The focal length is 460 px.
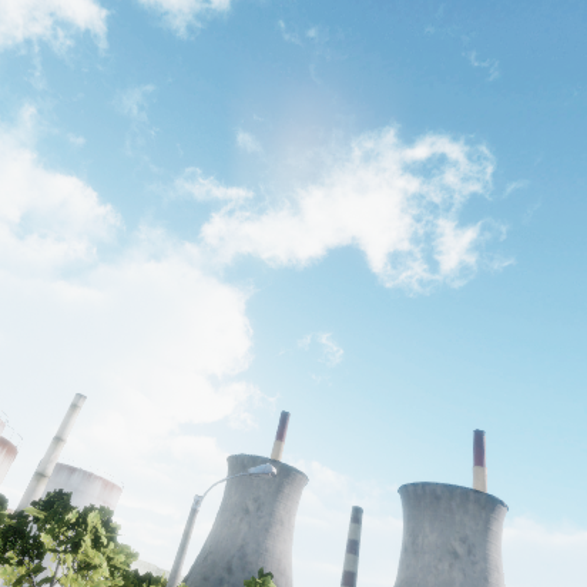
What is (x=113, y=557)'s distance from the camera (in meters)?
26.2

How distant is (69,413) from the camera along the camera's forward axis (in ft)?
189

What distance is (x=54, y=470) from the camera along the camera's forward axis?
59.7 m

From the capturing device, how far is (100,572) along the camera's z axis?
24.5 metres

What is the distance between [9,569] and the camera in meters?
23.7

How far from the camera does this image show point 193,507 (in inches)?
549

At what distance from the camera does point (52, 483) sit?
192 feet

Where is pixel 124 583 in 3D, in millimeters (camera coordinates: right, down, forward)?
(-11586, 19811, 28527)

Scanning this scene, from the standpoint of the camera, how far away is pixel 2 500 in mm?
21881

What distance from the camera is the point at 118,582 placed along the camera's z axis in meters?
26.1
